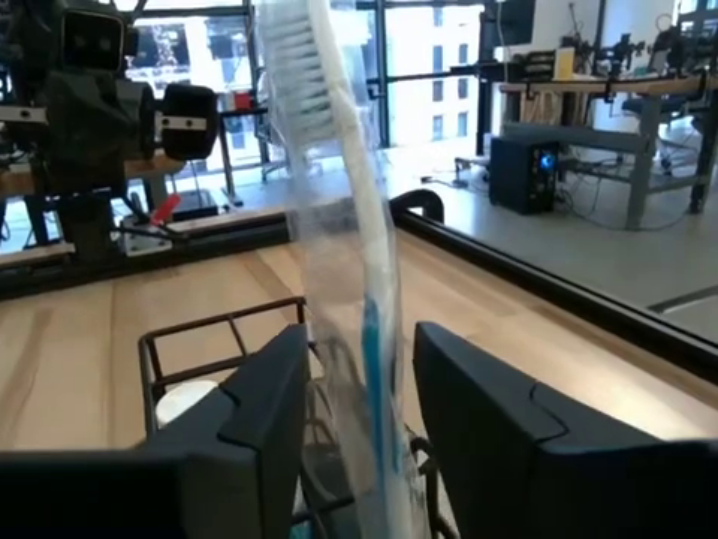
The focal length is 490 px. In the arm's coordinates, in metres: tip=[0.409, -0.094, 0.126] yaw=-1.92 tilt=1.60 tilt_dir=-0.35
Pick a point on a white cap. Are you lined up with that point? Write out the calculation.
White cap: pixel (178, 394)
Going straight down, the gripper lands at: (371, 347)
Error right in the image ≈ -0.063 m
Error up in the image ≈ 0.042 m (measured in the arm's xy plane; from this camera angle, the point appears below the landing spot)
Image right, in the arm's axes = (cos(yaw), sin(yaw)) = (cos(-1.92), sin(-1.92)) = (-0.342, -0.940)
Image up, in the arm's axes = (-sin(yaw), cos(yaw)) = (0.940, -0.342)
Move = error right * image right + error up * image up = -0.063 * (-0.342, -0.940) + 0.042 * (0.940, -0.342) = (0.061, 0.045) m
New position = tip + move = (0.409, -0.094) + (0.061, 0.045) = (0.470, -0.049) m
Length of the move = sqrt(0.061^2 + 0.045^2) = 0.076 m
Lined up (within 0.02 m)? 0.076 >= 0.02, so no
